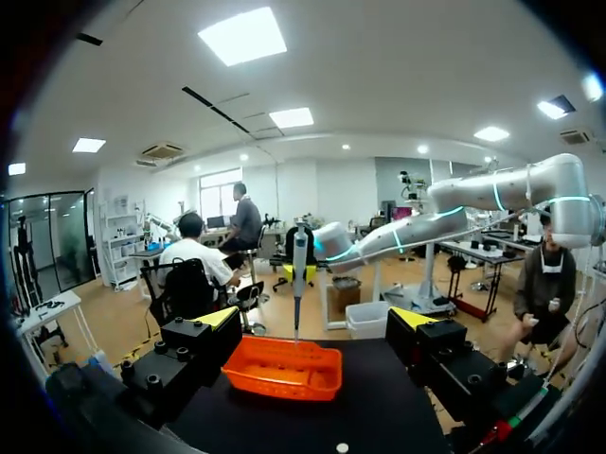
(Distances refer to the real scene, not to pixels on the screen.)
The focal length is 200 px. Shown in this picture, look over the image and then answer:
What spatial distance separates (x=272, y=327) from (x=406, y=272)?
2539mm

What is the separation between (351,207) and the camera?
5073 millimetres

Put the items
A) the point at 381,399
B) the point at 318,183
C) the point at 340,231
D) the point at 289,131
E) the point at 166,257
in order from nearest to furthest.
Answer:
the point at 381,399
the point at 340,231
the point at 166,257
the point at 289,131
the point at 318,183

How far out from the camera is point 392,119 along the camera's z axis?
273.8cm

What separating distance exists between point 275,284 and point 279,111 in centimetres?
264.2

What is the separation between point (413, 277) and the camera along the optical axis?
119.86 inches

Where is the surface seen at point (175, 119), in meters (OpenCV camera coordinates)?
(-1.893, -1.623, 1.945)

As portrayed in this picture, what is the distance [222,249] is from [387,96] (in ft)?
9.66

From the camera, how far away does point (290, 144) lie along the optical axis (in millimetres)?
3747

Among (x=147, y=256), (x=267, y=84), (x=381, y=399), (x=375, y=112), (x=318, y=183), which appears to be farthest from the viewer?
(x=318, y=183)

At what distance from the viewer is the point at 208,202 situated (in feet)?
17.99

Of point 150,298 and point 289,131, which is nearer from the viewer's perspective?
point 150,298

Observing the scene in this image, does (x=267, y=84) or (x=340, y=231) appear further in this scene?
(x=267, y=84)

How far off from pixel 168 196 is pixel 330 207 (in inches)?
178.31

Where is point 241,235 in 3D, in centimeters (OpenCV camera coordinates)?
(-88.4, -2.0, 242.0)

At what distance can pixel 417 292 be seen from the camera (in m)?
2.19

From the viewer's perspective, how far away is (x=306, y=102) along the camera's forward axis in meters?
2.26

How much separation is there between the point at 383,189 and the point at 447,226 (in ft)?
16.22

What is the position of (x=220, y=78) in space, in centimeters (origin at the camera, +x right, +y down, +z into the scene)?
(-93.5, -161.2, 139.7)

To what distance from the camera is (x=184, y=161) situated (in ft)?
11.77

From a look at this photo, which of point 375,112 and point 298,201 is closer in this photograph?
point 375,112

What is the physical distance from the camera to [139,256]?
6.886 ft

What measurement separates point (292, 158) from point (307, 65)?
11.462 ft
